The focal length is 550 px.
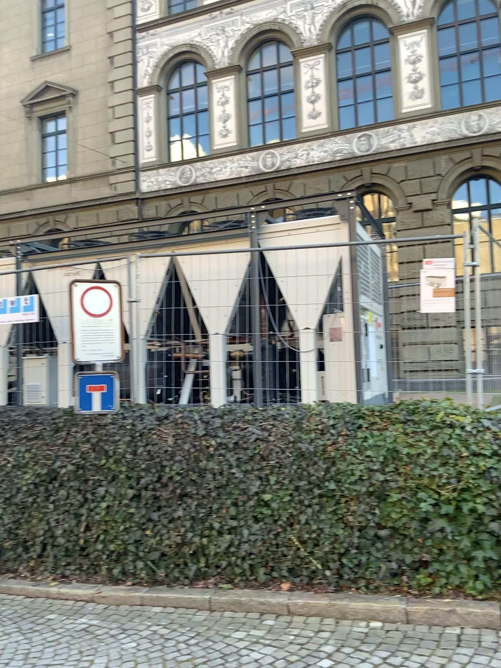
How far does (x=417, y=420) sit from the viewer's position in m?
4.17

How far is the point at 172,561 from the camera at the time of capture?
466 cm

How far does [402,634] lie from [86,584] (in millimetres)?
2673

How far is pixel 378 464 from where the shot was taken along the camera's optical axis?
4125mm

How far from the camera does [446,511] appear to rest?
3.85 metres

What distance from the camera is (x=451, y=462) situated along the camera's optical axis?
12.9ft

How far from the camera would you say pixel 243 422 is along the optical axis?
4.71 metres

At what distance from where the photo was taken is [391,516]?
3.99m

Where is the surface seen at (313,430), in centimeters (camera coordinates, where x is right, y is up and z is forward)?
(51, -83, 443)

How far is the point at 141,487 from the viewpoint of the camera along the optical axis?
4.84 meters

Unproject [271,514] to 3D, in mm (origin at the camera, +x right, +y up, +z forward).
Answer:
(172, -1471, 4352)

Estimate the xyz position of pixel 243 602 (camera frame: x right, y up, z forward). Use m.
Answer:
(-0.05, -2.06, 4.13)

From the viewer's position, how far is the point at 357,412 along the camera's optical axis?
14.6 ft

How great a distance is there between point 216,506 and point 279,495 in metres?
0.56

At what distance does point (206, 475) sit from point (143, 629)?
4.00 feet

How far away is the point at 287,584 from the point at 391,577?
0.81 metres
